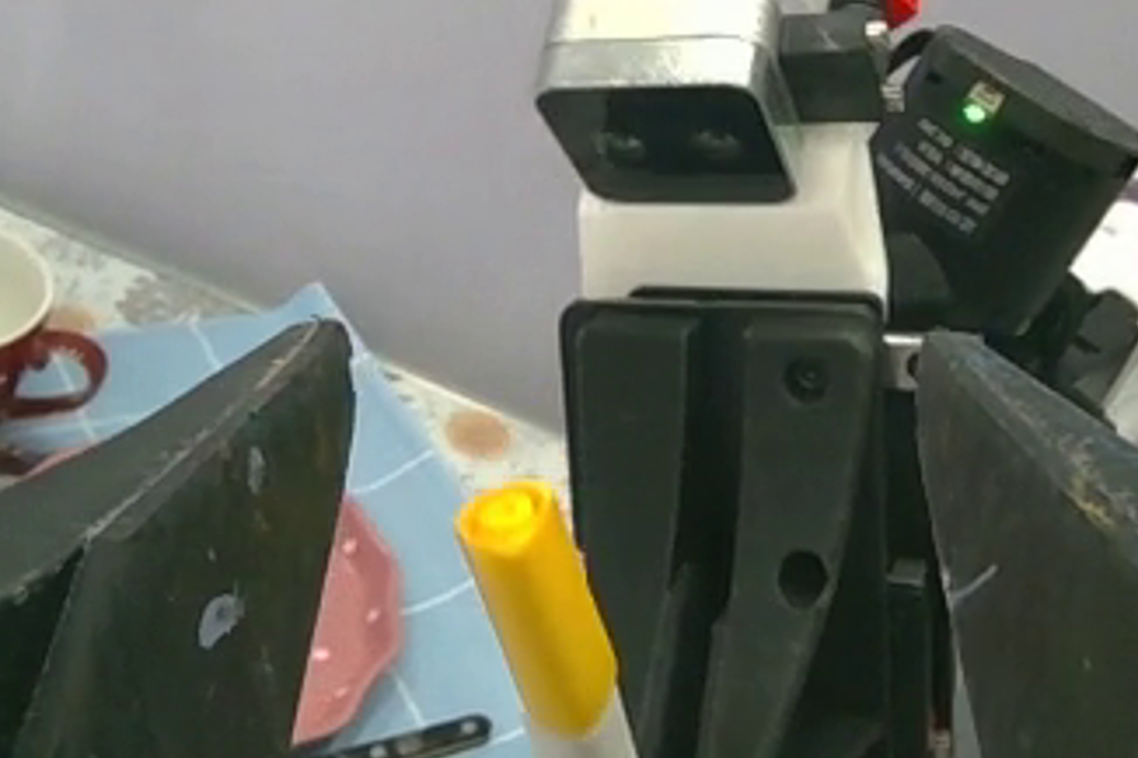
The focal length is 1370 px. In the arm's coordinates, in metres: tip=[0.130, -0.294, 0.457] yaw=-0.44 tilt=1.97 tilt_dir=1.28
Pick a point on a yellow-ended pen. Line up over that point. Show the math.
Yellow-ended pen: at (518, 546)
Where the gripper would land: (547, 566)
Offset right in the picture ≈ -0.005 m
Offset up in the picture ≈ -0.003 m
Picture right, in the arm's axes = (cos(yaw), sin(yaw)) = (cos(-0.44), sin(-0.44)) = (0.905, -0.426)
Picture up, in the arm's axes = (-sin(yaw), cos(yaw)) = (0.426, 0.905)
Move = offset right * picture right + offset up * picture up = -0.005 * (0.905, -0.426) + (-0.003) * (0.426, 0.905) = (-0.006, -0.001) m
Goal = tip + move = (0.130, -0.294) + (-0.006, -0.001) = (0.124, -0.295) m
Distance to move = sqrt((-0.006)^2 + (-0.001)^2) = 0.006 m
Lined up to begin with (within 0.02 m)? 0.006 < 0.02, so yes
